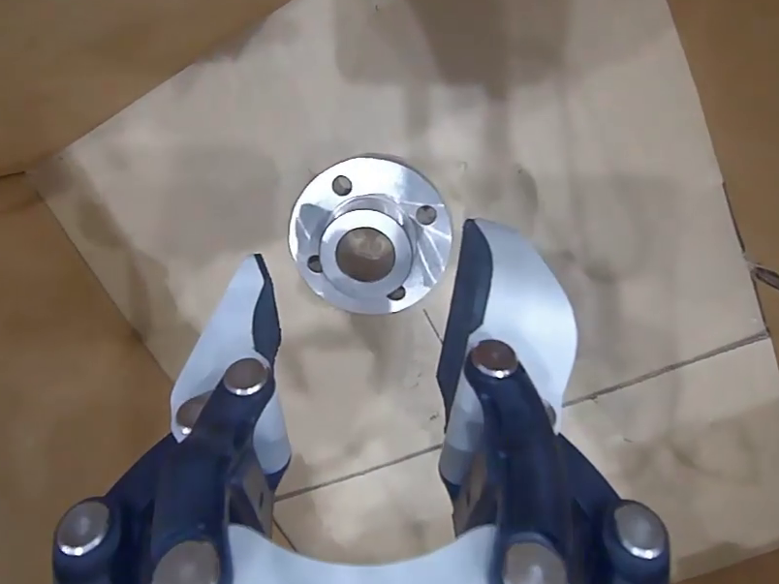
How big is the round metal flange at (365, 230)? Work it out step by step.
Actual size ≈ 5.7 cm
Edge pixels: (314, 179), (427, 292)
Size in the image = √((427 − 314)² + (292 − 179)²) = 160 px
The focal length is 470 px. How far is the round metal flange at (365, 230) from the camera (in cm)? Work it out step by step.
Depth = focal length × actual size / size in the image = 470 × 5.7 / 160 = 16.7 cm
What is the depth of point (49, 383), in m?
0.156
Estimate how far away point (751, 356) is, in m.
0.174
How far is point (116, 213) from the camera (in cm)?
17.9
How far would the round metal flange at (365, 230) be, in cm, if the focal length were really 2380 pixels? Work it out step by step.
Depth = focal length × actual size / size in the image = 2380 × 5.7 / 160 = 84.8 cm
